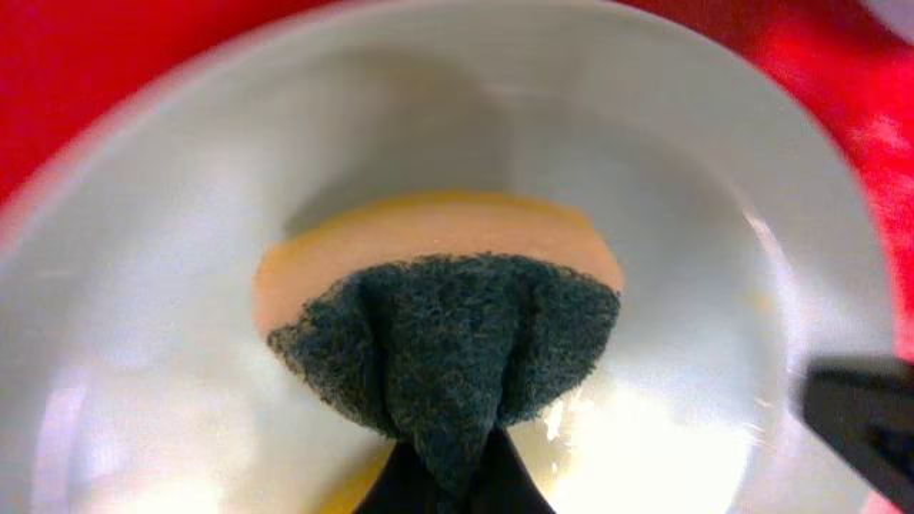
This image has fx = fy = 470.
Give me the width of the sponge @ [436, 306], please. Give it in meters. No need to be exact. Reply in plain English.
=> A gripper closing on the sponge @ [436, 306] needs an opening of about 0.06 meters.
